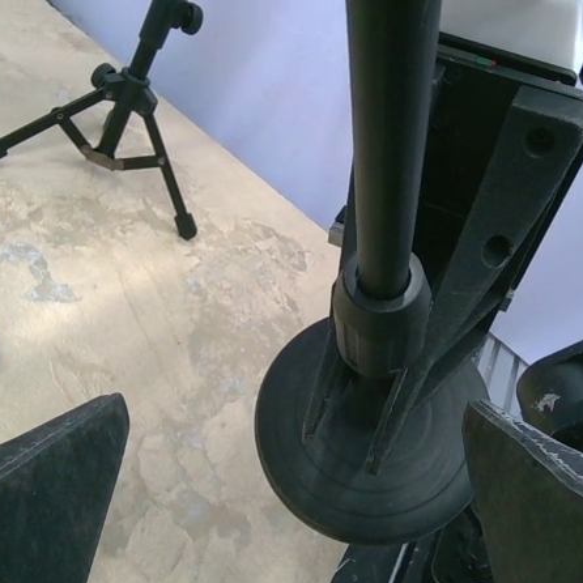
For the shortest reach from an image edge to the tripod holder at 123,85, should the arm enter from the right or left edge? left
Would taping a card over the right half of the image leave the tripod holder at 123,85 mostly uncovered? yes
